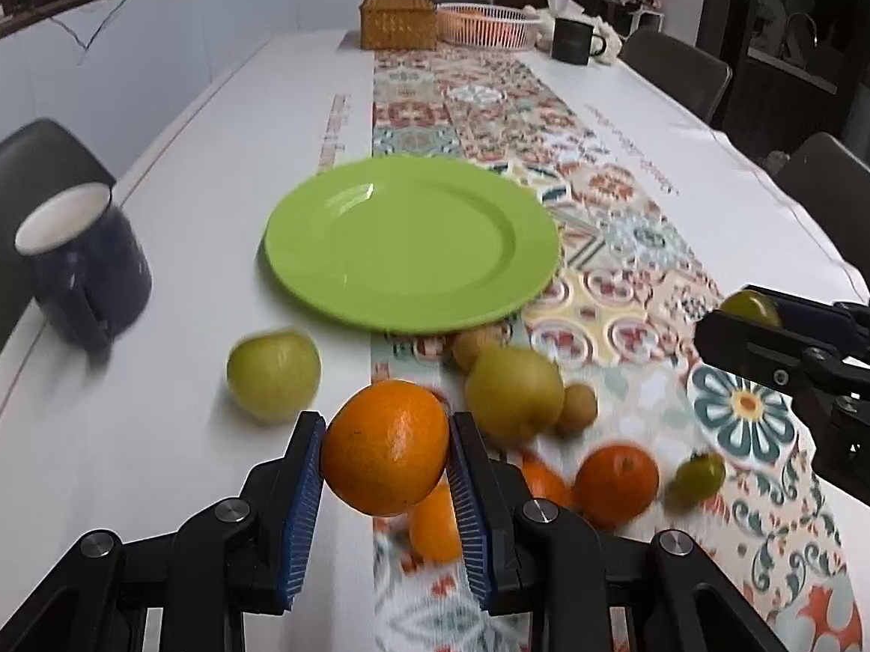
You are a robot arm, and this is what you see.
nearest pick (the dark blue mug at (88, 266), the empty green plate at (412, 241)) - The dark blue mug.
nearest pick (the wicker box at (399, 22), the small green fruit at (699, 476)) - The small green fruit.
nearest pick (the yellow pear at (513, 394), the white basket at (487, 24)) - The yellow pear.
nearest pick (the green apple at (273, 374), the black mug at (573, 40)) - The green apple.
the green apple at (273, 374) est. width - 0.048 m.
